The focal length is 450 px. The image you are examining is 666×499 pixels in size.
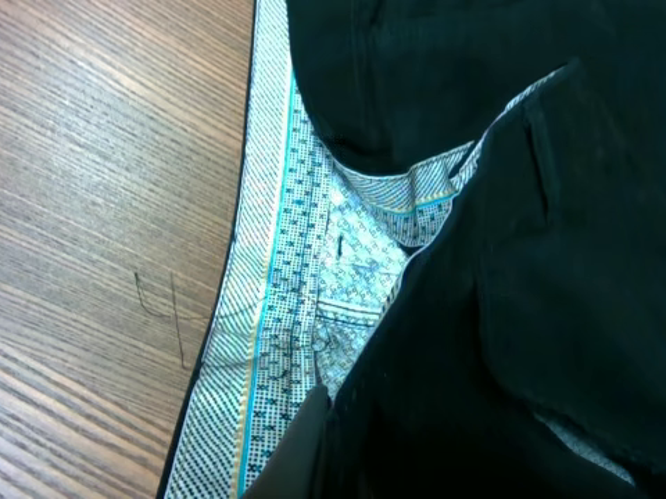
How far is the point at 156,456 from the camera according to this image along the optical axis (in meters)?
0.206

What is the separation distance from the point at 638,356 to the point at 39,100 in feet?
1.031

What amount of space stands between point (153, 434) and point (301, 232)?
0.115 meters

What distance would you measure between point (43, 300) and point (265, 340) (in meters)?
0.100

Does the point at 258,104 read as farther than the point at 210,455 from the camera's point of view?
Yes

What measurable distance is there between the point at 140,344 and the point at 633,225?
0.256 m

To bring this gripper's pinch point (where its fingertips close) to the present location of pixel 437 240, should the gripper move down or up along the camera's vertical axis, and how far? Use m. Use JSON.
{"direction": "up", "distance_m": 0.038}

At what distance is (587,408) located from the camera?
0.216 meters

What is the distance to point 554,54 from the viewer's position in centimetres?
23.7

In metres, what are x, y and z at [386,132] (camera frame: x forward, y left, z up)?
(0.220, -0.026, 0.057)

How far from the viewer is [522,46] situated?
0.234 m

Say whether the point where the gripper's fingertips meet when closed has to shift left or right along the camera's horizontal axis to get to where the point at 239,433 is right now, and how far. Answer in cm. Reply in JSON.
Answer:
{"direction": "left", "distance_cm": 4.3}

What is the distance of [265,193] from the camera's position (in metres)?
0.215

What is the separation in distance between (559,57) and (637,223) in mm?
99

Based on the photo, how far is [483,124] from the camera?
22.6 cm

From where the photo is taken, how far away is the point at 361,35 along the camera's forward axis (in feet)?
0.740

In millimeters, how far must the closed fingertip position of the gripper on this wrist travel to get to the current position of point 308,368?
110

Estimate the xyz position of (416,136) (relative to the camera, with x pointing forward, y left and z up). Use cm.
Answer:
(22.1, -4.2, 5.6)

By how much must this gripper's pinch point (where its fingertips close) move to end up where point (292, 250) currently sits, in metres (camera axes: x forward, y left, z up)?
(0.114, 0.021, 0.034)

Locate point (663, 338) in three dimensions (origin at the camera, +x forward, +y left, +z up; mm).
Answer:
(225, -171, -46)

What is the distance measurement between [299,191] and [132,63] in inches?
3.96

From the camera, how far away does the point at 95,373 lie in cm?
20.4

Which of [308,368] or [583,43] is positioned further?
[583,43]

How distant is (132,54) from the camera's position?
216mm
